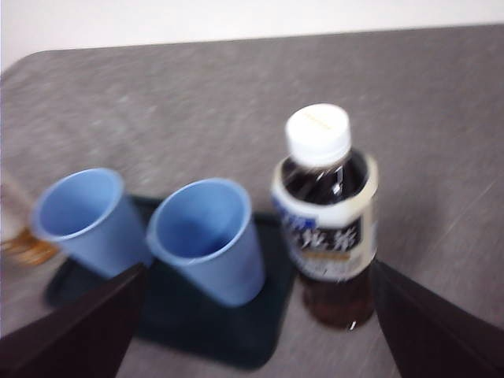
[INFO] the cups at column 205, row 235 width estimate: 0.110 metres.
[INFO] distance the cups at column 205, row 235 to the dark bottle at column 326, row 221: 0.179 metres.
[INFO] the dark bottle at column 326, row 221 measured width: 0.053 metres.
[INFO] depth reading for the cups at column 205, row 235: 0.342 metres.
